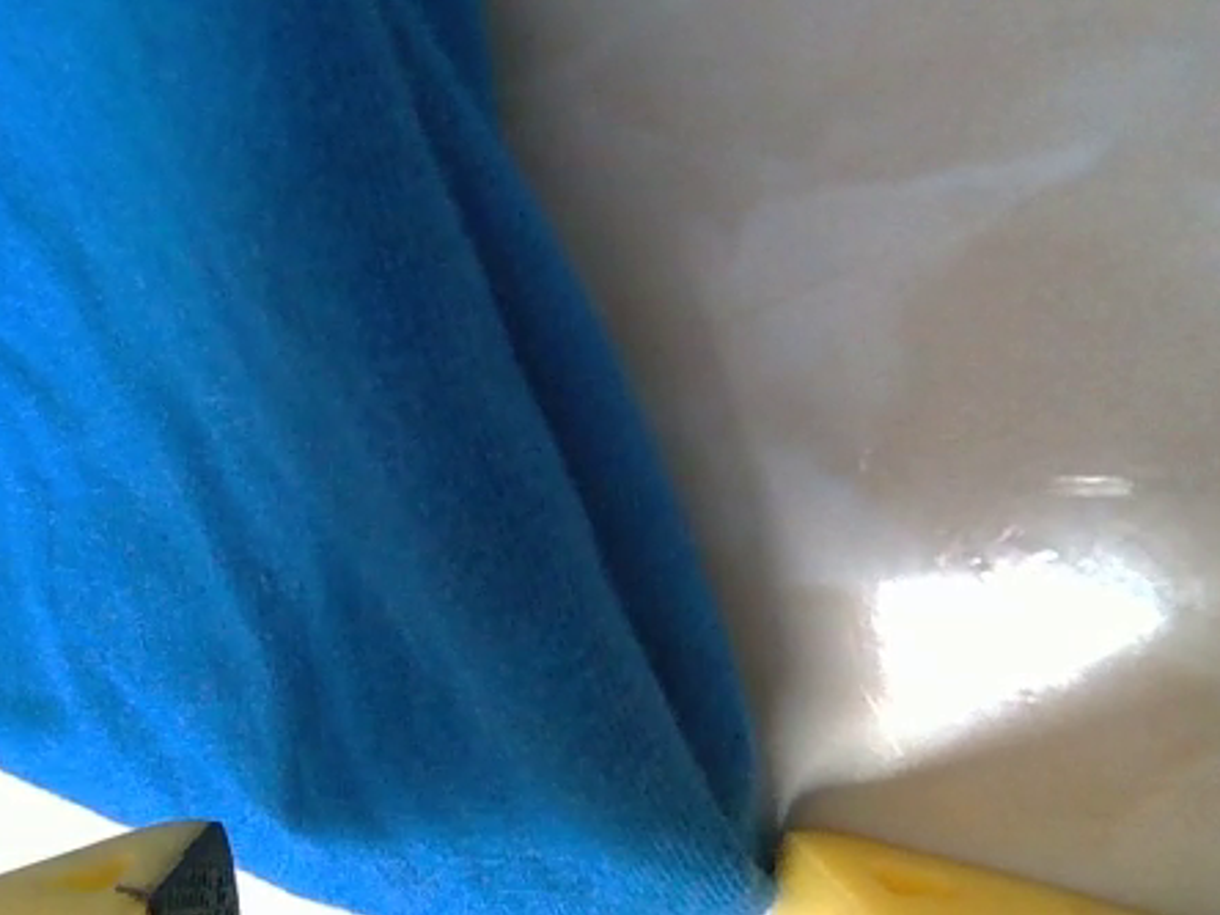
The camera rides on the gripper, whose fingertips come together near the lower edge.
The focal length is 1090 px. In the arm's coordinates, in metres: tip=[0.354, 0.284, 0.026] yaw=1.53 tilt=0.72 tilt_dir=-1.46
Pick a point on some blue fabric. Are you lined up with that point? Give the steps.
Blue fabric: pixel (103, 314)
Spot straight below the gripper: (505, 873)
Gap right in the picture ≈ -0.044 m
Gap up in the picture ≈ 0.041 m
Picture right, in the arm's axes = (cos(yaw), sin(yaw)) = (cos(1.53), sin(1.53)) = (0.041, 0.999)
Picture up, in the arm's axes = (-sin(yaw), cos(yaw)) = (-0.999, 0.041)
Move = gap right × picture right + gap up × picture up = -0.044 × (0.041, 0.999) + 0.041 × (-0.999, 0.041) = (-0.043, -0.042) m
Target = tip + move = (0.354, 0.284) + (-0.043, -0.042) = (0.311, 0.242) m
Distance to move = √((-0.043)² + (-0.042)²) = 0.060 m
Lined up (within 0.02 m)? 0.060 ≥ 0.02, so no
